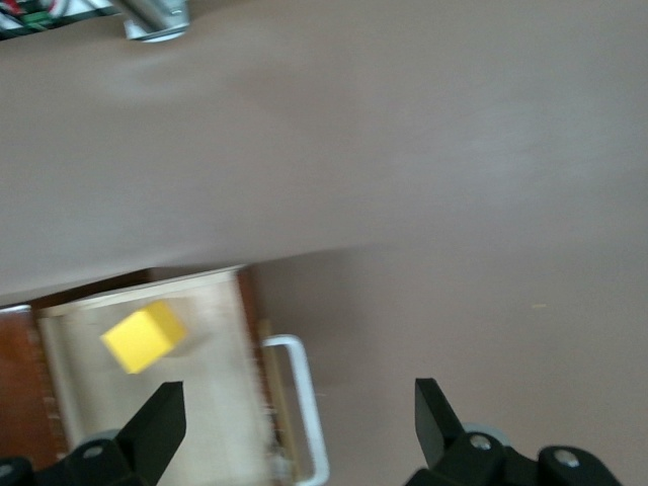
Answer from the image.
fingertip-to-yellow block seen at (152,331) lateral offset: 15.7 centimeters to the left.
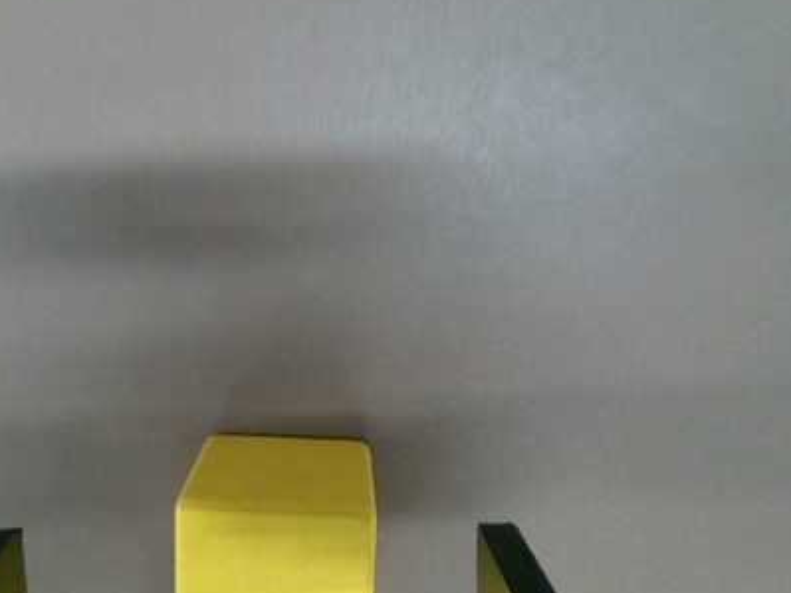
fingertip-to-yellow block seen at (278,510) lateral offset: 0.5 centimeters to the right.
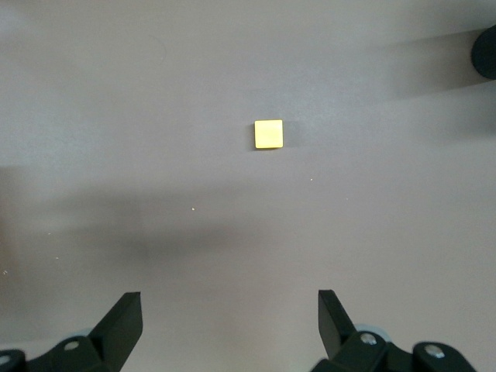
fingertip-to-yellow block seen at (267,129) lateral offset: 4.7 centimeters to the right.
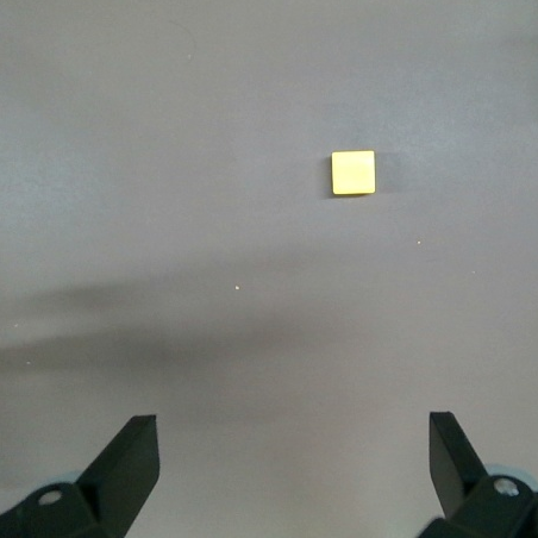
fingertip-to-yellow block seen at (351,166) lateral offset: 4.7 centimeters to the right.
